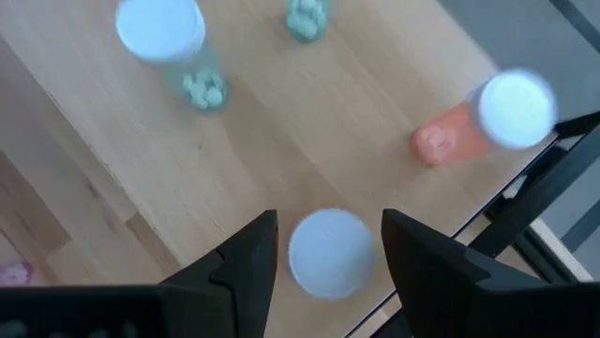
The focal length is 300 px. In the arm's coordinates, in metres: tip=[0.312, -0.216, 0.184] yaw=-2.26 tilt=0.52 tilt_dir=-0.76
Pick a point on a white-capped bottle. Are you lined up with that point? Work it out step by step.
White-capped bottle: pixel (330, 253)
Where the gripper would land: (335, 220)
Error right in the picture ≈ -0.004 m
Error up in the picture ≈ -0.010 m
Picture right, in the arm's axes = (cos(yaw), sin(yaw)) = (cos(-2.26), sin(-2.26)) = (-0.636, -0.772)
Picture up, in the arm's axes = (-sin(yaw), cos(yaw)) = (0.772, -0.636)
Move = error right × picture right + error up × picture up = -0.004 × (-0.636, -0.772) + (-0.010) × (0.772, -0.636) = (-0.005, 0.009) m
Goal = tip + move = (0.312, -0.216) + (-0.005, 0.009) = (0.307, -0.207) m
Distance to move = √((-0.005)² + 0.009²) = 0.010 m
Lined up (within 0.02 m)? 0.010 < 0.02, so yes
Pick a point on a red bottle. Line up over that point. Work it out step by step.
Red bottle: pixel (450, 136)
Where the gripper would land: (335, 220)
Error right in the picture ≈ 0.054 m
Error up in the picture ≈ 0.037 m
Picture right, in the arm's axes = (cos(yaw), sin(yaw)) = (cos(-2.26), sin(-2.26)) = (-0.636, -0.772)
Picture up, in the arm's axes = (-sin(yaw), cos(yaw)) = (0.772, -0.636)
Move = error right × picture right + error up × picture up = 0.054 × (-0.636, -0.772) + 0.037 × (0.772, -0.636) = (-0.006, -0.065) m
Goal = tip + move = (0.312, -0.216) + (-0.006, -0.065) = (0.306, -0.281) m
Distance to move = √((-0.006)² + (-0.065)²) = 0.065 m
Already lined up (within 0.02 m)? 0.065 ≥ 0.02, so no
